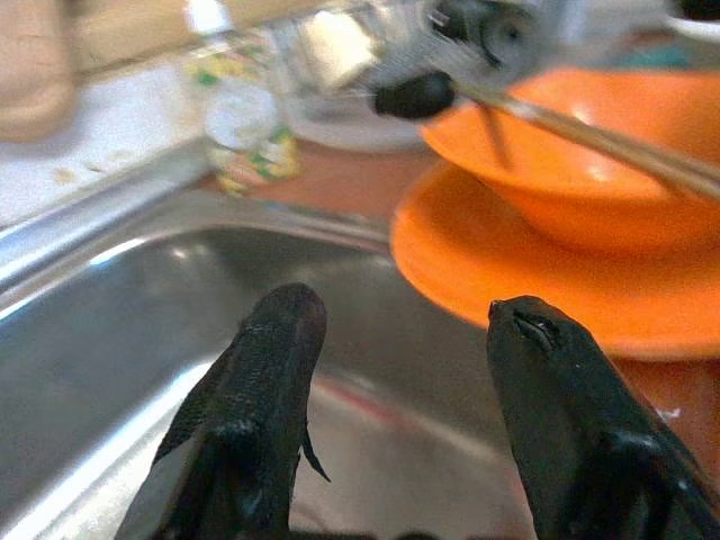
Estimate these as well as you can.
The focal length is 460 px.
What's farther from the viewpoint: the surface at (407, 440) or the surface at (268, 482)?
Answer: the surface at (407, 440)
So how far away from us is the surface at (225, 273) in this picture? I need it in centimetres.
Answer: roughly 37.1 centimetres
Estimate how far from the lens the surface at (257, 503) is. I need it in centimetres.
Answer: roughly 6.3 centimetres
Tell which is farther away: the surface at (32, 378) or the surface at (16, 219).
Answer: the surface at (16, 219)
